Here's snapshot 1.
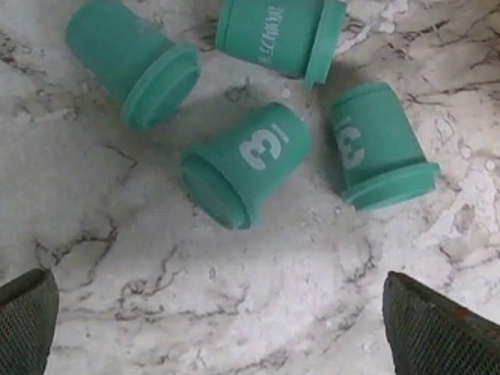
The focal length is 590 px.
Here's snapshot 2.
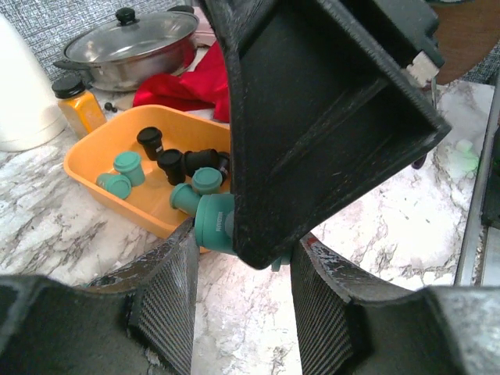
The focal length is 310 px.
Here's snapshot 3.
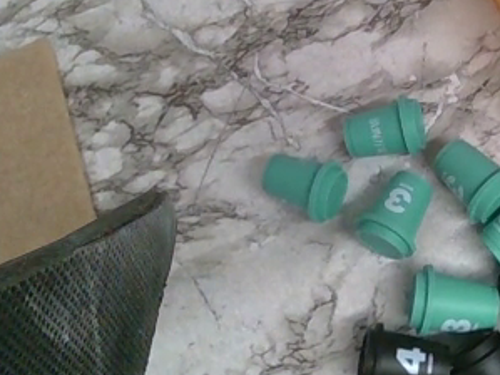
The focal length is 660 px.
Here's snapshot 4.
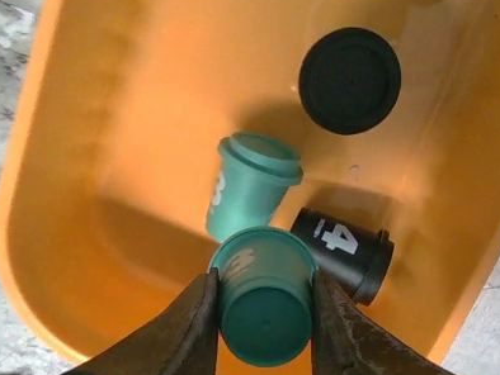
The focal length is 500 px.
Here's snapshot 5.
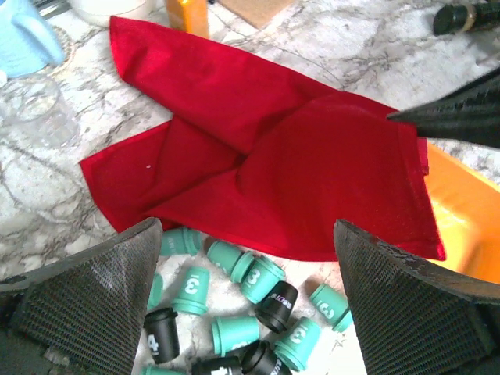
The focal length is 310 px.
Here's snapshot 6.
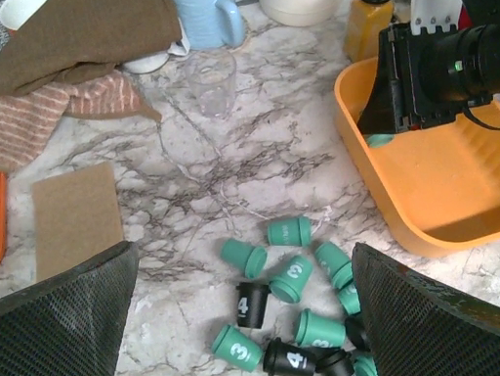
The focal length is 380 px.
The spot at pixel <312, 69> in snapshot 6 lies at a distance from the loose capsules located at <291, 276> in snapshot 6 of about 0.31 m.
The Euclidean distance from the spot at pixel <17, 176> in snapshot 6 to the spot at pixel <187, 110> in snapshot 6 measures 0.23 m.
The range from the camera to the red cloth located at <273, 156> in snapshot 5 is 0.33 m.
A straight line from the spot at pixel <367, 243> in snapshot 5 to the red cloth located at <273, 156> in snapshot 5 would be 0.22 m long.
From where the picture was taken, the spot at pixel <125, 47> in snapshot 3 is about 0.46 m away.
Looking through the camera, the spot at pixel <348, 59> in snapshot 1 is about 0.24 m away.
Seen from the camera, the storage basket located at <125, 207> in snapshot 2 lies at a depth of 0.32 m.
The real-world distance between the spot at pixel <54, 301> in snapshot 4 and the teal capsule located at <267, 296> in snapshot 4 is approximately 0.10 m.
